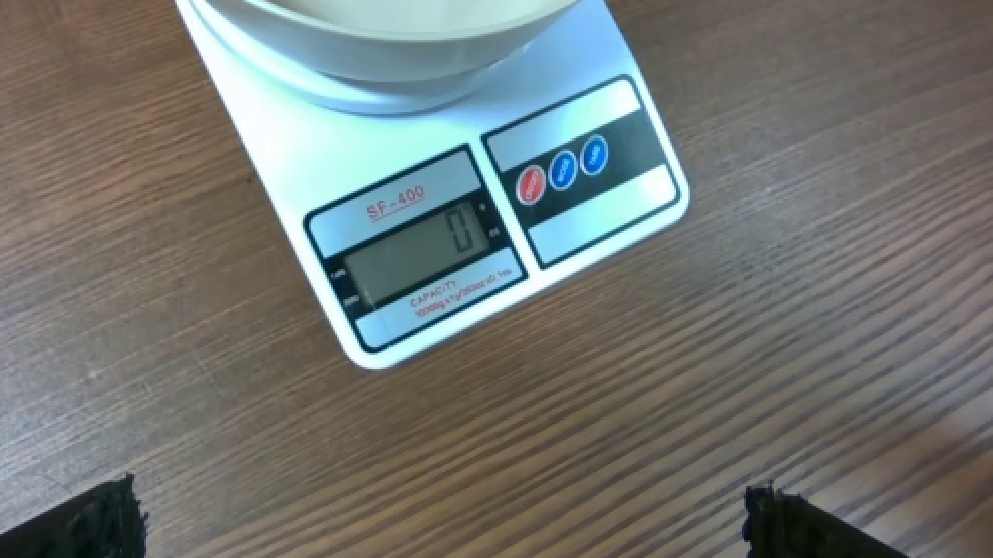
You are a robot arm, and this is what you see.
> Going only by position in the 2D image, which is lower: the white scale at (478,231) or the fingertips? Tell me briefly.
In the 2D image, the fingertips appear lower than the white scale at (478,231).
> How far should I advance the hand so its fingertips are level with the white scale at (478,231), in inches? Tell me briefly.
The gripper's remaining advance to be level with the white scale at (478,231) is 6 inches.
